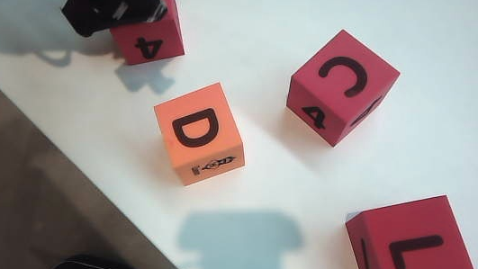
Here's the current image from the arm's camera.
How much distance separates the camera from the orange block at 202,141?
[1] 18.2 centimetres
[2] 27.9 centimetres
2
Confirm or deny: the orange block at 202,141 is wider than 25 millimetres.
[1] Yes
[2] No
1
